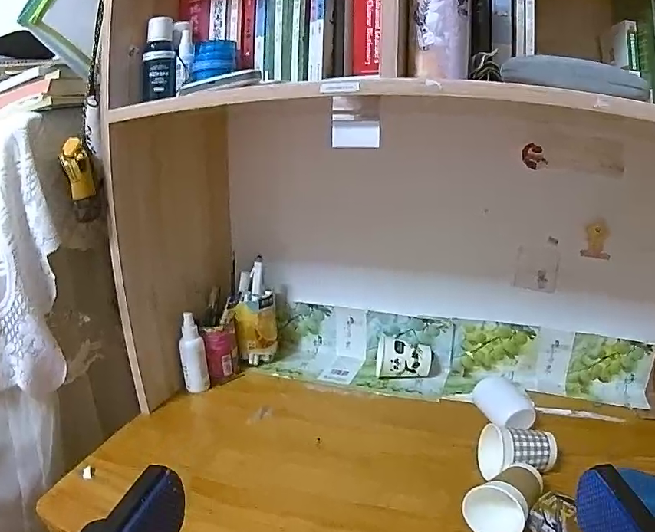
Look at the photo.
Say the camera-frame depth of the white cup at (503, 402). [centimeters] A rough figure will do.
60 centimeters
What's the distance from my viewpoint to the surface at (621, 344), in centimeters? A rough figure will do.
66 centimeters
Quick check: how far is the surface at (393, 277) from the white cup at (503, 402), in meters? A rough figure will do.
0.28 meters
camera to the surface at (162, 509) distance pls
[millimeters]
92 millimeters
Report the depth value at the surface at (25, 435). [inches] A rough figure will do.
22 inches
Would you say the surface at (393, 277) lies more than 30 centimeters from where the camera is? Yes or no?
Yes
